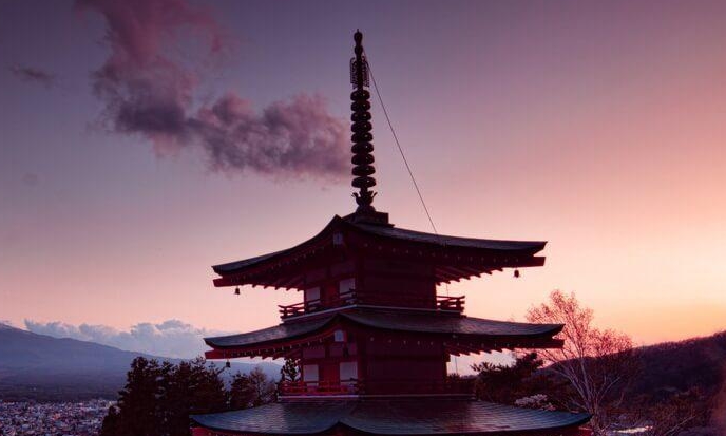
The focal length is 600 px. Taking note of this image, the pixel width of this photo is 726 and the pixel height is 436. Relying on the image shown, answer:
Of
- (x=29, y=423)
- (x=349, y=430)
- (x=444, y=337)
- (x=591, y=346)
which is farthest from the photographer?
(x=29, y=423)

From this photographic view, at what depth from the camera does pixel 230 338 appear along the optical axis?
1715 centimetres

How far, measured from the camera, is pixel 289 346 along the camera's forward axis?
15018mm

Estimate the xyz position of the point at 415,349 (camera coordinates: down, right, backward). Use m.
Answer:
(3.39, 1.22, -15.39)

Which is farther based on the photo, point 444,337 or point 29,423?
point 29,423

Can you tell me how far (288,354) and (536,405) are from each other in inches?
667

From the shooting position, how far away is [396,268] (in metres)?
16.1

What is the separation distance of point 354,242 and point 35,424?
61230 millimetres

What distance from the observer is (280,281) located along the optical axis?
698 inches

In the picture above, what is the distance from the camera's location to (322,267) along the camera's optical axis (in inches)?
648

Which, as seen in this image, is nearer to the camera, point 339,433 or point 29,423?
point 339,433

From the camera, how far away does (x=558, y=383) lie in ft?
117

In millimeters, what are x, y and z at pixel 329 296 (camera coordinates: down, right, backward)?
(2174, -969, -16233)

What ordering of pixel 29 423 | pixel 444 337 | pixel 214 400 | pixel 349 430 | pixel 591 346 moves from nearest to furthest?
1. pixel 349 430
2. pixel 444 337
3. pixel 591 346
4. pixel 214 400
5. pixel 29 423

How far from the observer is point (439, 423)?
13.6m

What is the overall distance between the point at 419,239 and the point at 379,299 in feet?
5.93

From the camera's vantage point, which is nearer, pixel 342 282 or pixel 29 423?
pixel 342 282

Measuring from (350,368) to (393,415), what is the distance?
1.71m

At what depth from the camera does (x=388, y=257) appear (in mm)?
15796

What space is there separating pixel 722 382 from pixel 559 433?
5729cm

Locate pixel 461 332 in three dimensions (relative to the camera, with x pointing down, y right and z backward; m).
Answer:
(2.77, 2.21, -14.70)

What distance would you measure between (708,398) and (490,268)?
27.8 m

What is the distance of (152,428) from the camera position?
29.3 meters
